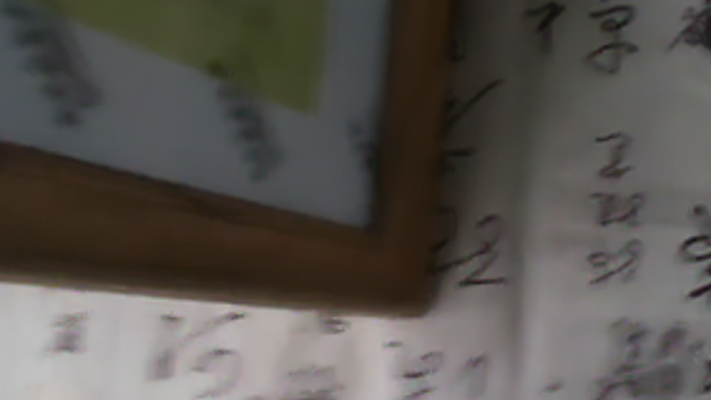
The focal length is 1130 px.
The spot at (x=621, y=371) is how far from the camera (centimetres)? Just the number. 41.4
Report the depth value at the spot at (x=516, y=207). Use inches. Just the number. 16.8
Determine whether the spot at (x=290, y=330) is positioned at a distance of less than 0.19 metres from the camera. No.
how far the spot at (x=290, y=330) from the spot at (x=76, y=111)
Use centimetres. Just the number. 17.5
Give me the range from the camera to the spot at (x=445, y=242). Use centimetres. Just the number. 42.7
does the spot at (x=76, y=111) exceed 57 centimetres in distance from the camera No.
